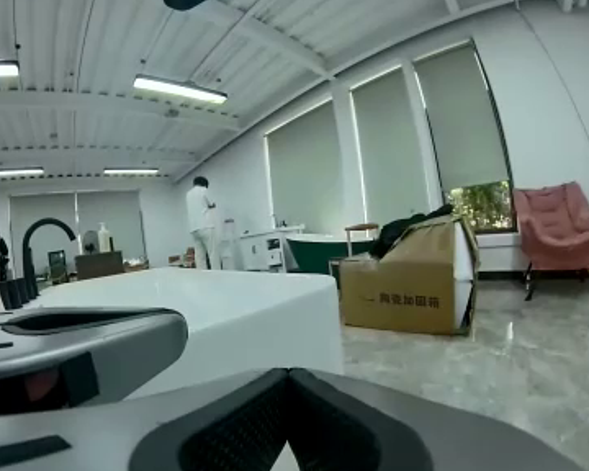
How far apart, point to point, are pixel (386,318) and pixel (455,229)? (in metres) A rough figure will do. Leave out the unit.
0.7
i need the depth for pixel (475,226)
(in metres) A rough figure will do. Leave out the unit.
2.3
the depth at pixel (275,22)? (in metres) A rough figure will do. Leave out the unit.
2.2
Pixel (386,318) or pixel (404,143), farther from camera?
pixel (404,143)
